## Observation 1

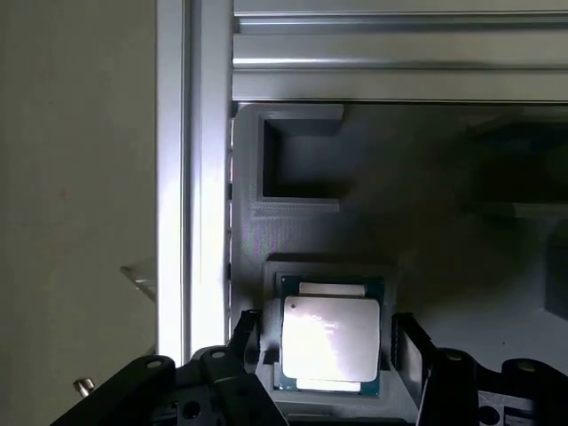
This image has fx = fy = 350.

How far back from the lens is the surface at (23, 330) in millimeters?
1026
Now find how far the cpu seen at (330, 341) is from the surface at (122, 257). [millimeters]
969
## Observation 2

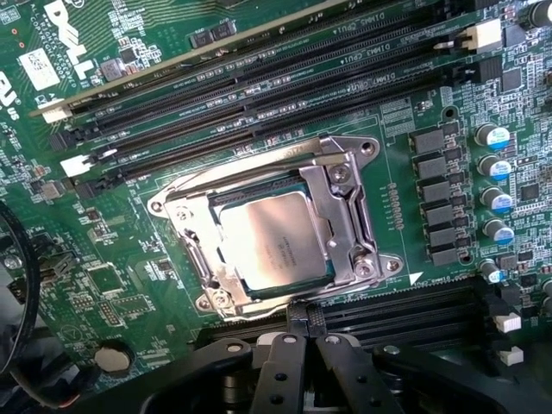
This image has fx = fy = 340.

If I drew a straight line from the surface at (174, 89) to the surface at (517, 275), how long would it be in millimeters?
169
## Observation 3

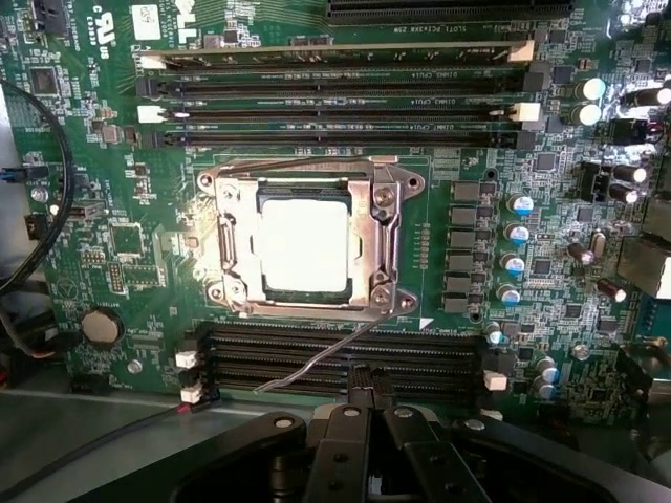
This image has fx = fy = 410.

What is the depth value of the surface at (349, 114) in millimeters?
172
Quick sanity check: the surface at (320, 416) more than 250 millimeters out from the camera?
no
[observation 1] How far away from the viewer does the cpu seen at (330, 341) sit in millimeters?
146
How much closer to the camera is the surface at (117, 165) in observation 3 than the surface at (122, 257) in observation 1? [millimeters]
792
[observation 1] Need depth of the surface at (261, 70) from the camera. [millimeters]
161
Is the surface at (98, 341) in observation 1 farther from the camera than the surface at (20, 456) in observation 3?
yes
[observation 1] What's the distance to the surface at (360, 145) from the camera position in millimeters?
154
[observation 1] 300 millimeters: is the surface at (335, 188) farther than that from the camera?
no
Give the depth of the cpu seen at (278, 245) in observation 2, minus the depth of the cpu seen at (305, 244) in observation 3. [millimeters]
-40
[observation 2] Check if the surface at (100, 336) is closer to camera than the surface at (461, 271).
no
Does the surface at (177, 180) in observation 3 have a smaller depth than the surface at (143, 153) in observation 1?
yes
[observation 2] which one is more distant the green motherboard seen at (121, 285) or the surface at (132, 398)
green motherboard seen at (121, 285)
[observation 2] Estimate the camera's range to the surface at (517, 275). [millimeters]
154
